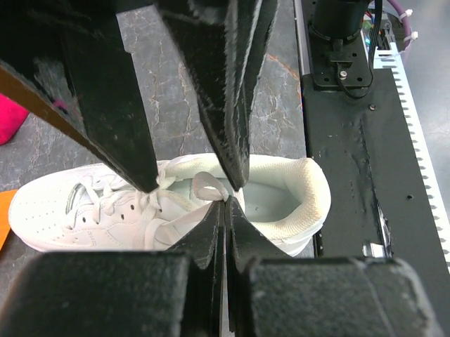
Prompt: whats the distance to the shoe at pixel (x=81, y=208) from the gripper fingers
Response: 0.129 m

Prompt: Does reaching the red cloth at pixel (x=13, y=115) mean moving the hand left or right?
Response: left

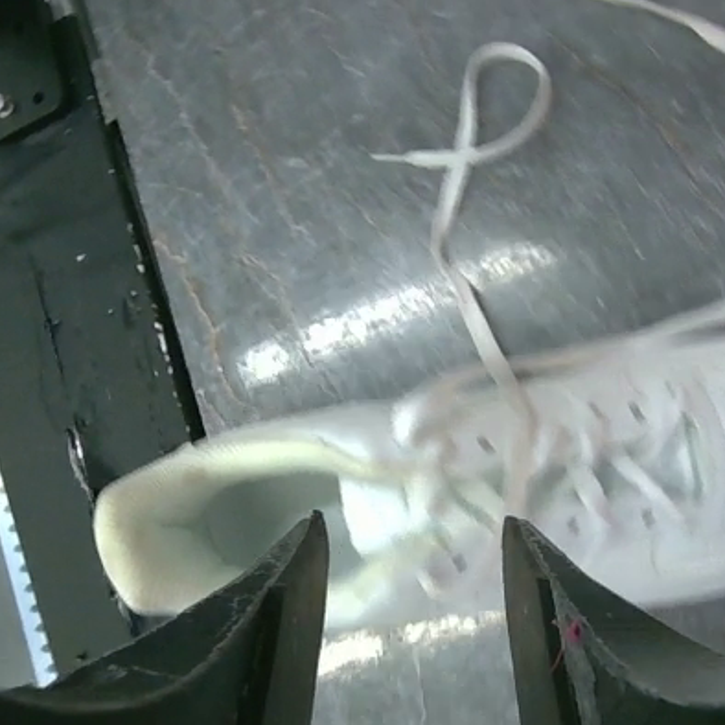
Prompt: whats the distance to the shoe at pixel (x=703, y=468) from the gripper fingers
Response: 0.123 m

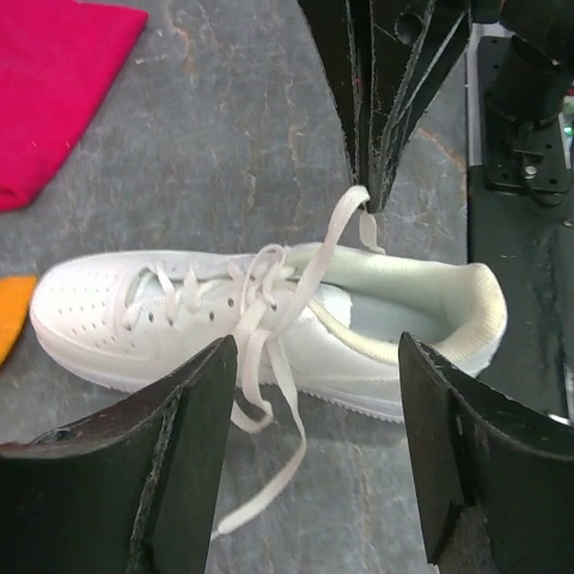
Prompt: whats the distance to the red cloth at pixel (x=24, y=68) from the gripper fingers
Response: 0.450 m

